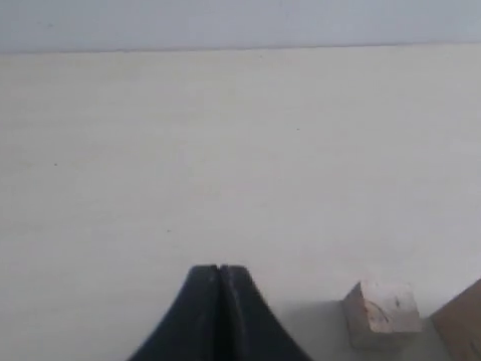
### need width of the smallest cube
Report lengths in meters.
0.053 m.

